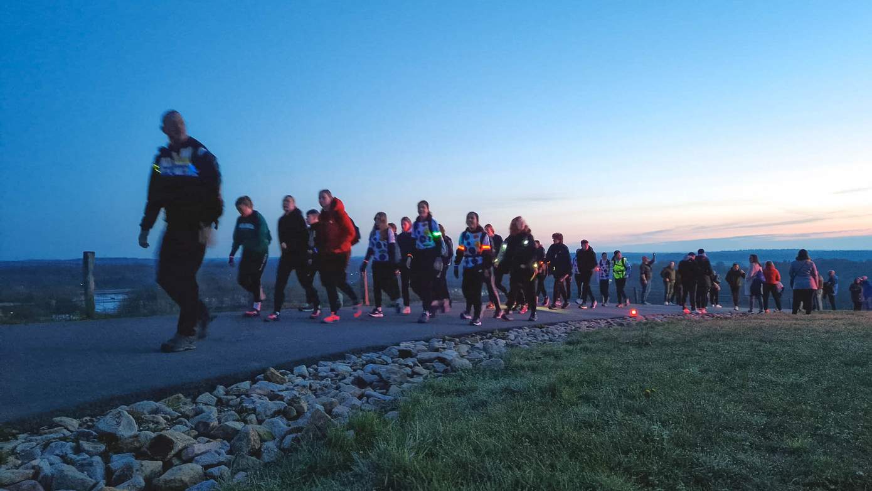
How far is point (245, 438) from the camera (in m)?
3.598
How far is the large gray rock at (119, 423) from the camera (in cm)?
369.7
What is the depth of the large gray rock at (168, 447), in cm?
349.6
